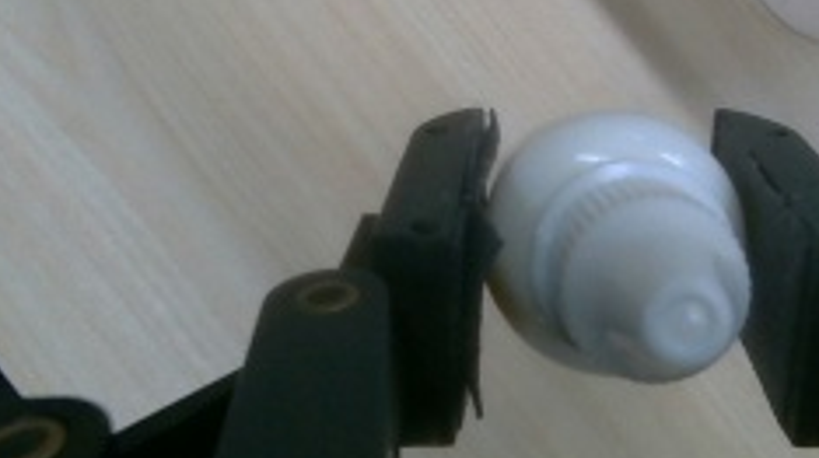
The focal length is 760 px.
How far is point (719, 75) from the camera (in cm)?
20.4
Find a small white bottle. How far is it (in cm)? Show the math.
Position in the image: (614, 208)
Edges: (505, 246), (740, 246)
Size in the image = 740 - 505 = 235 px
Physical size ≈ 2.6 cm
Distance from the camera = focal length × physical size / size in the image = 760 × 2.6 / 235 = 8.4 cm
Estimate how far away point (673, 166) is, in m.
0.086
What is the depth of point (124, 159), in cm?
19.8
